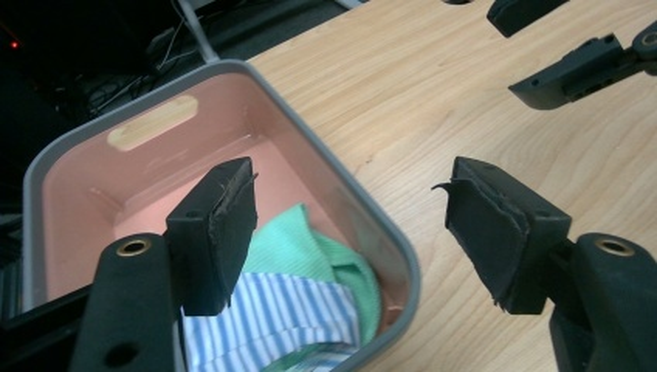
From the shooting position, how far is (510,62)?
36.8 cm

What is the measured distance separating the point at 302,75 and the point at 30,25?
1.64 m

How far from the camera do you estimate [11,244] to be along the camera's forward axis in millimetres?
1214

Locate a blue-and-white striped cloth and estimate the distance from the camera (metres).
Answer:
(271, 309), 0.227 metres

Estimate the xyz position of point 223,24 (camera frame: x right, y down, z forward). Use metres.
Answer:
(-0.625, -0.969, 1.998)

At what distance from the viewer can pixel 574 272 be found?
2.52 inches

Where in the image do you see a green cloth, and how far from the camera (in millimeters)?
(306, 248), 247 millimeters

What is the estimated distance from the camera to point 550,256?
71 mm

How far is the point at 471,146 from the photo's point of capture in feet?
1.02

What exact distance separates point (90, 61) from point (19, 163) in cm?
59.4

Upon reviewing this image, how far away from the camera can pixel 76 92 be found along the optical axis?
1.64 meters

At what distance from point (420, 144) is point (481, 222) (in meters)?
0.24

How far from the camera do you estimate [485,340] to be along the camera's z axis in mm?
219

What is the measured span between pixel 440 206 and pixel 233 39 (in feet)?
6.29

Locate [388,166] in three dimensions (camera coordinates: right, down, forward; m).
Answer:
(0.055, -0.018, 0.313)

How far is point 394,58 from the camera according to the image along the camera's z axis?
40.7 cm

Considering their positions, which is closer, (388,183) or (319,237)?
(319,237)

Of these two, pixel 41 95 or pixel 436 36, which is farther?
pixel 41 95

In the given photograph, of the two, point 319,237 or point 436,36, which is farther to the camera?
point 436,36
